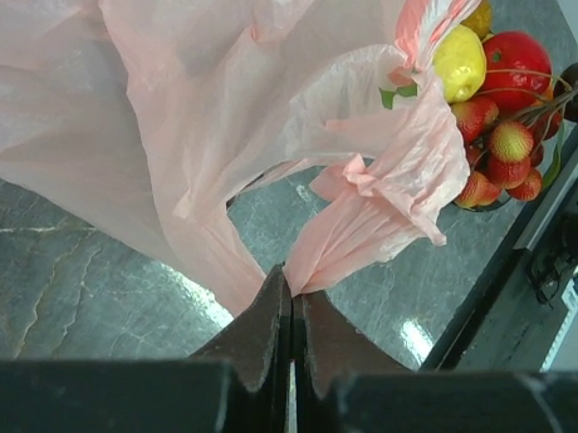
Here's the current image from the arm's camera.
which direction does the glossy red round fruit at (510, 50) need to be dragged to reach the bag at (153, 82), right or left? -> left
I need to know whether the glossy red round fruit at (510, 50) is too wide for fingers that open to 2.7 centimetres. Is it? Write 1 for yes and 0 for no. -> 1
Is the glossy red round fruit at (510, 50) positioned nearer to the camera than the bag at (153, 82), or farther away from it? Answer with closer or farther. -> farther
